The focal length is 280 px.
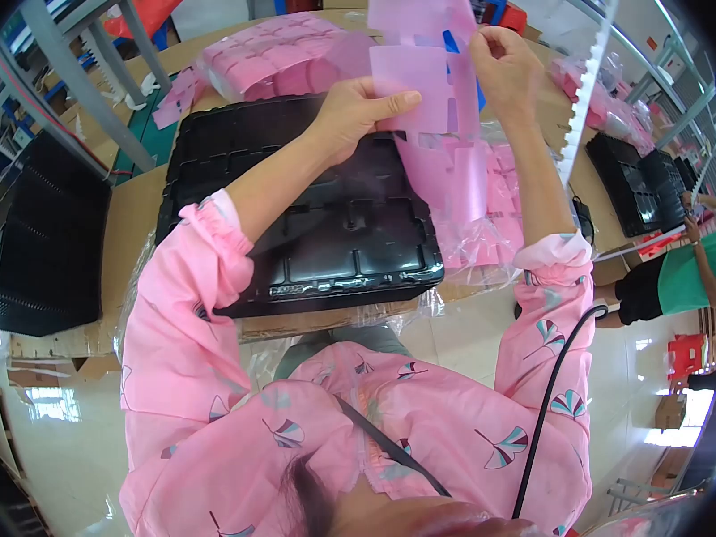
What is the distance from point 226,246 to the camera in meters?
0.21

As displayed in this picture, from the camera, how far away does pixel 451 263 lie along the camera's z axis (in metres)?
0.37

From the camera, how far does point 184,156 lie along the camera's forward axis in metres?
0.34

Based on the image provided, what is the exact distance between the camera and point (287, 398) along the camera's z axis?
24.8cm

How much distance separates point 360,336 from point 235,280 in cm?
41.5

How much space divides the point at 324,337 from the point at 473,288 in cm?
34.7

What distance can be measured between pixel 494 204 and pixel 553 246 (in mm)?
285

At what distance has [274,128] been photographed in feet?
1.26

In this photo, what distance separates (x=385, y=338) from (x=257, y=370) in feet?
2.42

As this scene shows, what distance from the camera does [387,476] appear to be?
0.16 metres

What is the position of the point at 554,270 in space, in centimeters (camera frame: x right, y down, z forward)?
(19.6, 0.1, 22.3)

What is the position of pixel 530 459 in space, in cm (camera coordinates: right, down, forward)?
(12.9, 13.9, 13.4)

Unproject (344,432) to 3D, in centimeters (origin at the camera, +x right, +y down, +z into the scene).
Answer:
(-1.1, 15.2, 22.1)

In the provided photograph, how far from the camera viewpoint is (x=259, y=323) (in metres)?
0.41

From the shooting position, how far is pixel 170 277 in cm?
18.9

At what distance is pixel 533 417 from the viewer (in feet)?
0.55

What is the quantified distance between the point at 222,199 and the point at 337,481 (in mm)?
242
